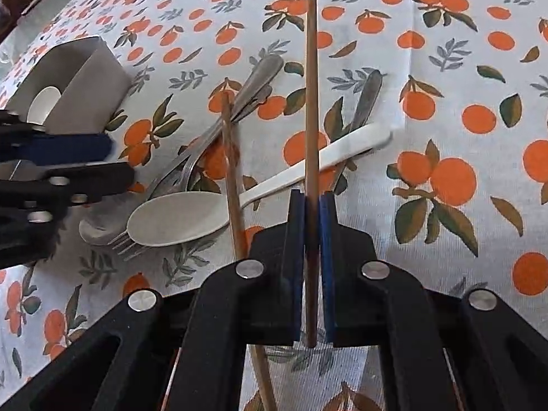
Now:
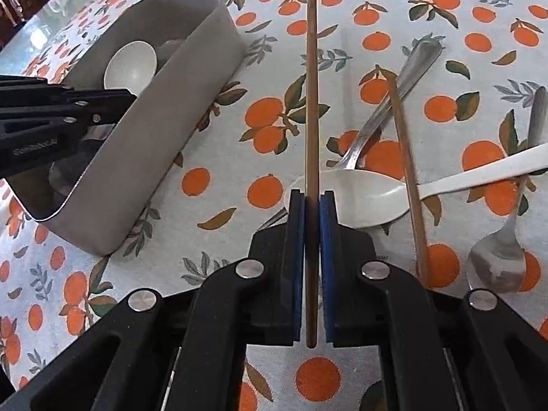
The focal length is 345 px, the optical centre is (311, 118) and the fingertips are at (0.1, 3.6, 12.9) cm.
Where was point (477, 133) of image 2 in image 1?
[301, 125]
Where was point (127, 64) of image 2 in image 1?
[41, 106]
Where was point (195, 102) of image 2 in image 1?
[88, 131]
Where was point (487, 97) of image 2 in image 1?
[318, 90]
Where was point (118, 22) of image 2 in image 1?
[33, 71]
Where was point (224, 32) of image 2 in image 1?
[107, 69]
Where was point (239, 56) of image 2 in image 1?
[124, 87]
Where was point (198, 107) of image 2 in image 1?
[92, 134]
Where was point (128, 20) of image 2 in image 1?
[43, 69]
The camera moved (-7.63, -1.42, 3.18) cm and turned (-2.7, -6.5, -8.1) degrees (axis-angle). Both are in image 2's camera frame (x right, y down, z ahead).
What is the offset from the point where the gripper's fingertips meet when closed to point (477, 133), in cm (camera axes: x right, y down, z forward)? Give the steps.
Same point in image 1: (301, 125)
Lens distortion: too large to triangulate
Estimated depth ≈ 18.1 cm
Right of the camera ≈ 9.5 cm
Down from the camera ≈ 0.9 cm
From the fingertips = (right, down, depth) − fingertips = (9.5, 0.9, 18.1) − (0.1, 3.6, 12.9) = (9.4, -2.7, 5.2) cm
Between the fingers? no
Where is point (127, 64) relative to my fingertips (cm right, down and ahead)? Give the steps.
Same point in image 1: (41, 106)
Lens distortion: too large to triangulate
Estimated depth ≈ 27.2 cm
Right of the camera ≈ -16.4 cm
Down from the camera ≈ -4.8 cm
From the fingertips = (right, down, depth) − fingertips = (-16.4, -4.8, 27.2) − (0.1, 3.6, 12.9) = (-16.5, -8.4, 14.3) cm
Between the fingers? no
